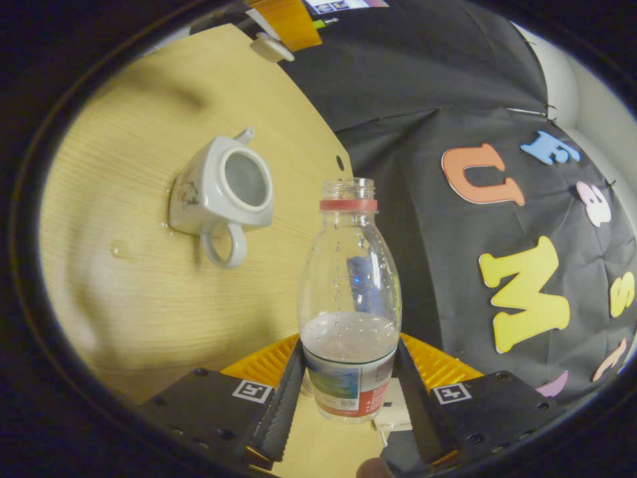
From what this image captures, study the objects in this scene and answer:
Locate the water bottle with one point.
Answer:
(350,299)

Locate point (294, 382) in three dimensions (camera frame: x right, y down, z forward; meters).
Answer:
(-0.017, 0.086, 0.090)

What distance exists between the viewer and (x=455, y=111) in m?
0.682

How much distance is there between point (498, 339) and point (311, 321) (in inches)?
25.33

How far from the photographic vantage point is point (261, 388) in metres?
0.066

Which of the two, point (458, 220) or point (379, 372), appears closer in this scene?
point (379, 372)

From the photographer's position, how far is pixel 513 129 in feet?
1.777

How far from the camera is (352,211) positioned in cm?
10.4

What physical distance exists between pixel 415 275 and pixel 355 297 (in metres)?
0.532

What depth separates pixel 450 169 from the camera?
1.992ft

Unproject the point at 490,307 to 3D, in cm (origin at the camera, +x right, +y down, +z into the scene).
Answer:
(47.8, 22.2, 42.8)

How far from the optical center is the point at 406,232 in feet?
1.990

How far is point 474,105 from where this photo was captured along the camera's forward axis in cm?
64.0

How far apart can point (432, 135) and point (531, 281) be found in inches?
28.50

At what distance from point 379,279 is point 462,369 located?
7.2cm

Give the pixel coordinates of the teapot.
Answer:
[223,190]

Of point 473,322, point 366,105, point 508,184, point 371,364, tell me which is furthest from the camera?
point 366,105

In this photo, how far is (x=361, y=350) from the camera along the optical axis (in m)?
0.096
